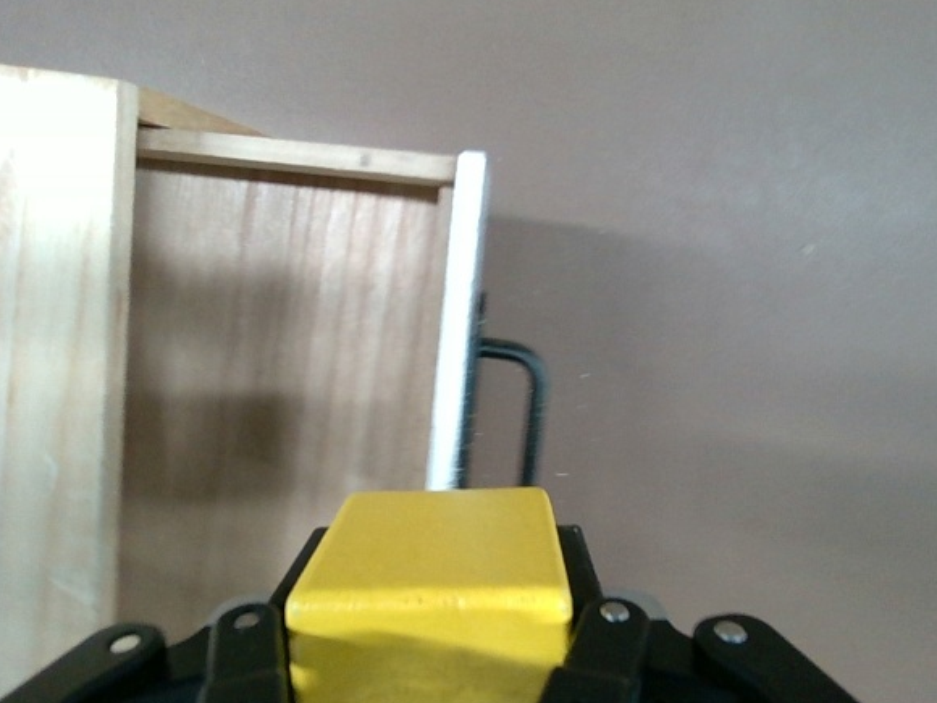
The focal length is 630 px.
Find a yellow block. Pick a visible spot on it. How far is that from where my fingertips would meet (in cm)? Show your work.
Where the fingertips would meet: pixel (447, 555), depth ≈ 16.4 cm
Yellow block: pixel (428, 603), depth ≈ 10.8 cm
Forward = object depth - fingertip depth = 10.8 - 16.4 = -5.6 cm
Right of the fingertips ≈ 0.0 cm
Down from the fingertips ≈ -1.2 cm
Total distance = √(forward² + right² + down²) = √((-5.6)² + 0.0² + (-1.2)²) = 5.7 cm
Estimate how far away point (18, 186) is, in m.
0.209
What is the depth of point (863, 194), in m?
0.394
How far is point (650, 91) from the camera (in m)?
0.393
